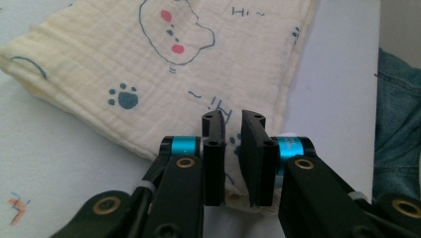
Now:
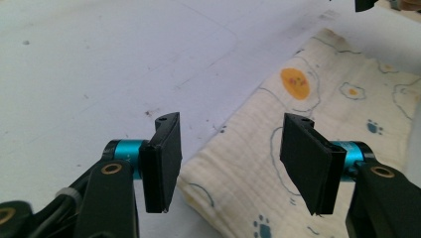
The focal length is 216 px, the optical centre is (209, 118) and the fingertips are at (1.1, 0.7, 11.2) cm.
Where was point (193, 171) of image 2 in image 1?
[16, 43]
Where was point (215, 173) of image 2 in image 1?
[51, 43]
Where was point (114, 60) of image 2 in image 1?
out of view
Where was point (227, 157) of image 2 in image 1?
[72, 27]
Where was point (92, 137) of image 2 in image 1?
out of view
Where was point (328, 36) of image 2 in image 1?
out of view
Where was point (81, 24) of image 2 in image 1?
out of view
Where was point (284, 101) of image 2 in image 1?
out of view
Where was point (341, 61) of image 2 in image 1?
out of view
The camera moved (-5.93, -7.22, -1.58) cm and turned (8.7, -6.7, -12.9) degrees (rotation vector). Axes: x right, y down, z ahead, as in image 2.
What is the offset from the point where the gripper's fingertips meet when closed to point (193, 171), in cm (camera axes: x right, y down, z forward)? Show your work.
In image 1: (16, 43)
Lens distortion: small
Corrected for the turn = (16, 43) rotated by (-8.7, 6.7, 12.9) degrees = (80, 50)
Parallax in y = 50 - 171 = -121 px
Pixels from centre = 50 - 118 = -68 px
Depth = (focal length * move down - pixels from centre * move ahead) / parallax = (216 * (-7.22) - (-68) * (-1.58)) / (-121) = (-1559.52 - 107.44) / (-121) = -1666.96 / (-121) = 13.8 cm
Right of the camera = (x - centre x) * depth / focal length = (193 - 209) * 13.8 / 216 = -1.0 cm
Down from the camera = (y - centre y) * depth / focal length = (171 - 118) * 13.8 / 216 = 3.4 cm
Offset = (right, down, depth) - fingertips = (-1.0, 3.4, 13.8) - (1.1, 0.7, 11.2) = (-2.1, 2.7, 2.6) cm
Between the fingers? no
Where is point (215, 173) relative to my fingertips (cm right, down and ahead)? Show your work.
In image 1: (51, 43)
Lens distortion: small
Corrected for the turn = (51, 43) rotated by (-8.7, 6.7, 12.9) degrees = (107, 55)
Parallax in y = 55 - 173 = -118 px
Pixels from centre = 55 - 118 = -63 px
Depth = (focal length * move down - pixels from centre * move ahead) / parallax = (216 * (-7.22) - (-63) * (-1.58)) / (-118) = (-1559.52 - 99.54) / (-118) = -1659.06 / (-118) = 14.1 cm
Right of the camera = (x - centre x) * depth / focal length = (215 - 209) * 14.1 / 216 = 0.4 cm
Down from the camera = (y - centre y) * depth / focal length = (173 - 118) * 14.1 / 216 = 3.6 cm
Offset = (right, down, depth) - fingertips = (0.4, 3.6, 14.1) - (1.1, 0.7, 11.2) = (-0.7, 2.9, 2.9) cm
Between the fingers? no
